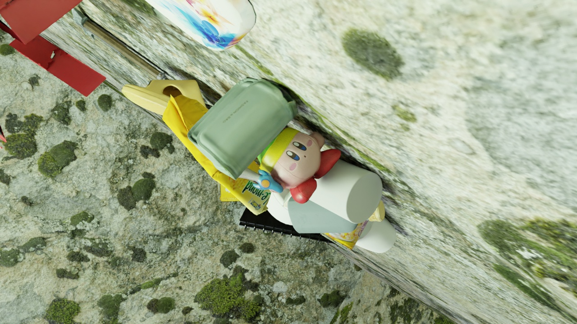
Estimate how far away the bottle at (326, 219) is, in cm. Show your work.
Endpoints: (288, 211), (359, 223)
Real size: about 12.4 cm
Size in the image = sqrt((359 - 288)^2 + (223 - 211)^2) = 72 px
Focal length: about 410 px
Distance = focal length * real size / size in the image = 410 * 12.4 / 72 = 70.6 cm
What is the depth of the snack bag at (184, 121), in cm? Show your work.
Endpoints: (170, 97), (266, 211)
Real size: about 25.6 cm
Size in the image = sqrt((266 - 170)^2 + (211 - 97)^2) = 149 px
Distance = focal length * real size / size in the image = 410 * 25.6 / 149 = 70.4 cm
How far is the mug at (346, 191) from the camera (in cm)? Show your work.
Endpoints: (316, 179), (376, 208)
Real size: about 10.2 cm
Size in the image = sqrt((376 - 316)^2 + (208 - 179)^2) = 67 px
Distance = focal length * real size / size in the image = 410 * 10.2 / 67 = 62.4 cm
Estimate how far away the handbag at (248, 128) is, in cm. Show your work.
Endpoints: (278, 86), (209, 159)
Real size: about 13.0 cm
Size in the image = sqrt((278 - 209)^2 + (159 - 86)^2) = 100 px
Distance = focal length * real size / size in the image = 410 * 13.0 / 100 = 53.3 cm
